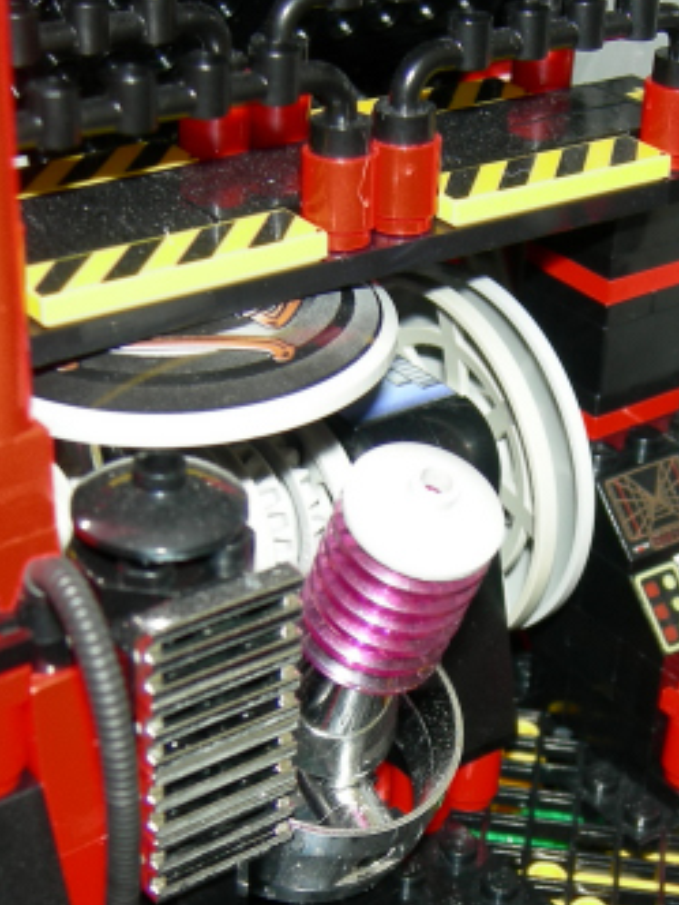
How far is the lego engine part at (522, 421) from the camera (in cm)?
23.2
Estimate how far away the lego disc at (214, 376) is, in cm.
19.0
